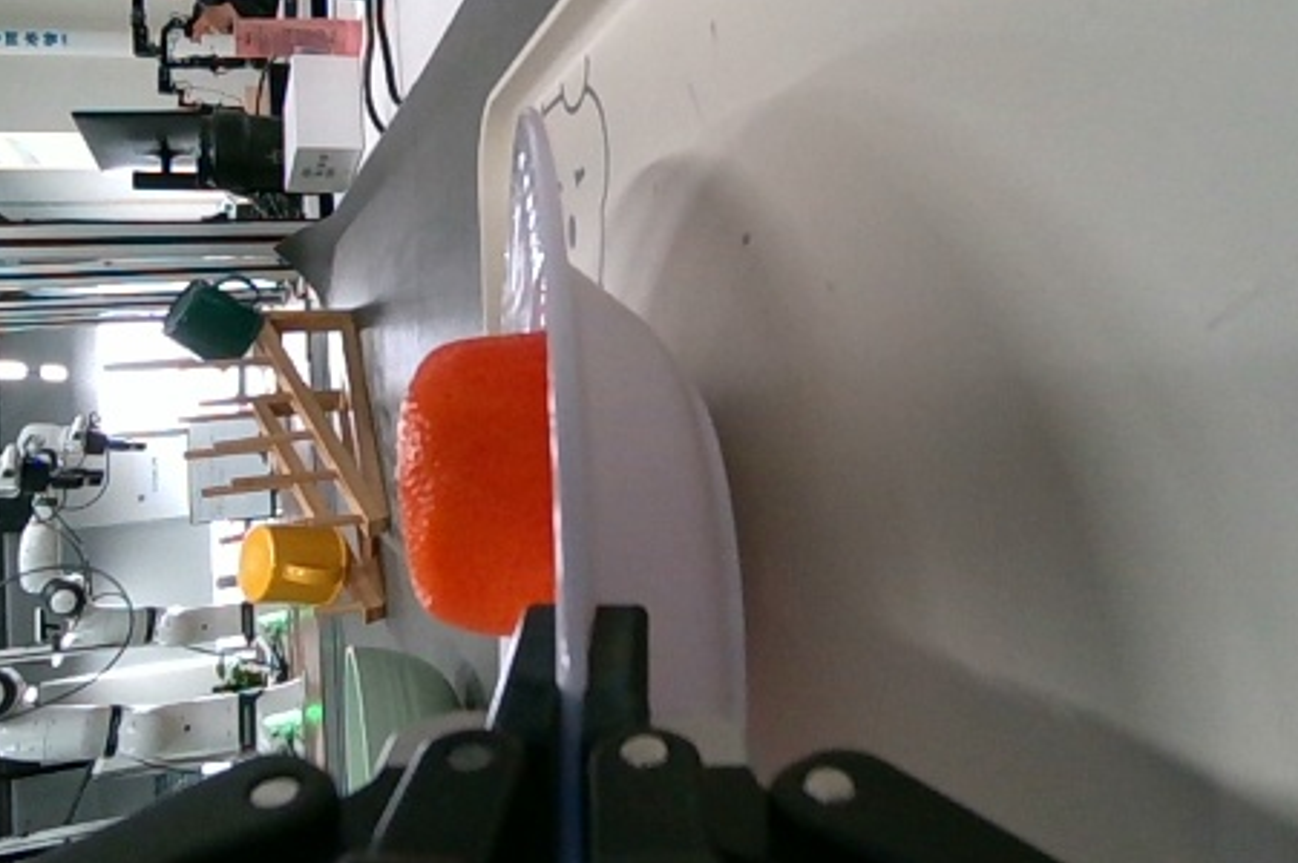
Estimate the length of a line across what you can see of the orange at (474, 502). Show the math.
Real size ≈ 5.7 cm
Edges: (471, 339), (478, 630)
Apparent size = √((478 − 471)² + (630 − 339)²) = 291 px
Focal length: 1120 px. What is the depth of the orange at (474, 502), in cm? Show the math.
Depth = focal length × real size / apparent size = 1120 × 5.7 / 291 = 21.9 cm
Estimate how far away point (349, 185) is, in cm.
106.9
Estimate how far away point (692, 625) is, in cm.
16.0
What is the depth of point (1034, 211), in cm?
14.7
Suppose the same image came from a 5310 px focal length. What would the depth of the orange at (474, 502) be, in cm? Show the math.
Depth = focal length × real size / apparent size = 5310 × 5.7 / 291 = 104.0 cm
